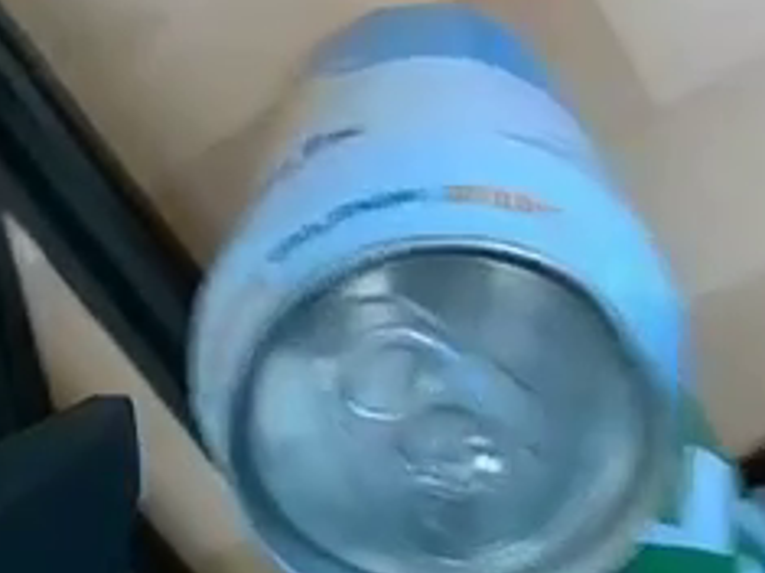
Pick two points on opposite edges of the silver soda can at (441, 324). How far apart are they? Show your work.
Actual size ≈ 6.2 cm
Edge pixels: (221, 465), (625, 209)
Apparent size = √((625 − 221)² + (465 − 209)²) = 478 px
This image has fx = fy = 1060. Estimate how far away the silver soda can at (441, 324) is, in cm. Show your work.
Distance from the camera = focal length × actual size ÷ apparent size = 1060 × 6.2 ÷ 478 = 13.7 cm
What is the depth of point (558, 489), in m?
0.14
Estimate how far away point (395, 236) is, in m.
0.12
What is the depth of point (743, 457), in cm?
27.8
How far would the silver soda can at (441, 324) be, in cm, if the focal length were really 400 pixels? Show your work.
Distance from the camera = focal length × actual size ÷ apparent size = 400 × 6.2 ÷ 478 = 5.2 cm
